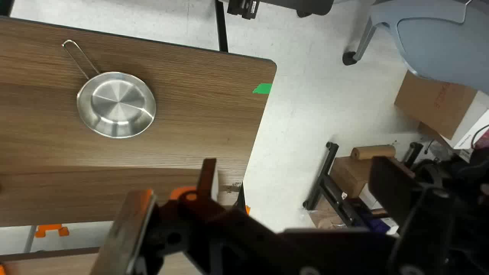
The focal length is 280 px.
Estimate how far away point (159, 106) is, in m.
0.563
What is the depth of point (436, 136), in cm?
176.8
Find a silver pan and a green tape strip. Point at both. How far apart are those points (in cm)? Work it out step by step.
Silver pan: pixel (116, 103), depth ≈ 53.4 cm
Green tape strip: pixel (264, 88), depth ≈ 61.1 cm
Offset in the image plane ≈ 29.0 cm
Depth offset = 61.1 − 53.4 = 7.7 cm
Total distance = √(offset in the image plane² + depth offset²) = √(29.0² + 7.7²) = 30.0 cm
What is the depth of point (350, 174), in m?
1.551
